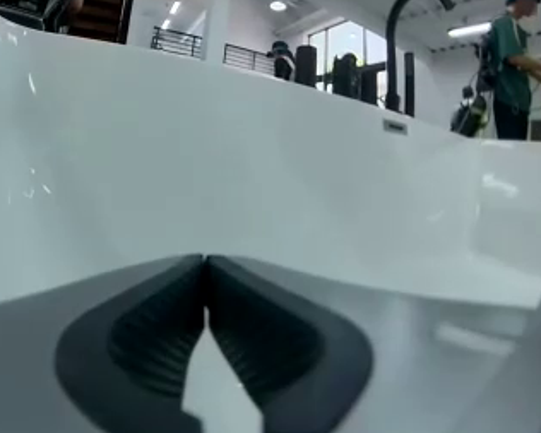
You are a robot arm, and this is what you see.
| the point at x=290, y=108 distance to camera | 39.3 centimeters |
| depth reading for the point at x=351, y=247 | 53.7 centimeters |
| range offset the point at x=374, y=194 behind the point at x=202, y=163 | 23.6 centimeters |
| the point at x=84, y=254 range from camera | 25.6 centimeters |
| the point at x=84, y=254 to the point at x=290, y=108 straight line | 35.6 centimeters |
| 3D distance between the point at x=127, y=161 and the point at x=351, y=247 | 43.8 centimeters |
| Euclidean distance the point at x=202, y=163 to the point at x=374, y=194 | 38.5 centimeters |
